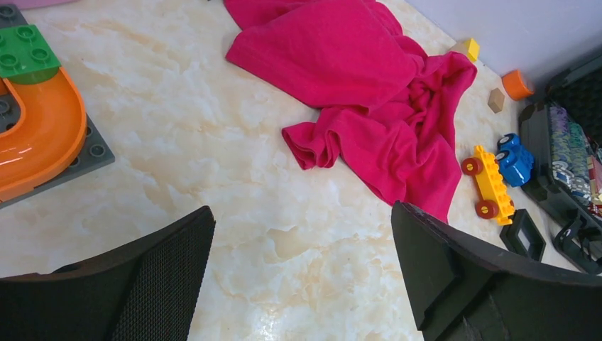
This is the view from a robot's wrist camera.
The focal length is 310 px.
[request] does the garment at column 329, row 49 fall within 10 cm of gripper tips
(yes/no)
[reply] No
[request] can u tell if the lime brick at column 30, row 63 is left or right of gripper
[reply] left
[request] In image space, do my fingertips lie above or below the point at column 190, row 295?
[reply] Above
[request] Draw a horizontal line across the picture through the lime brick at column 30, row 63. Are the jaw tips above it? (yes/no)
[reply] No
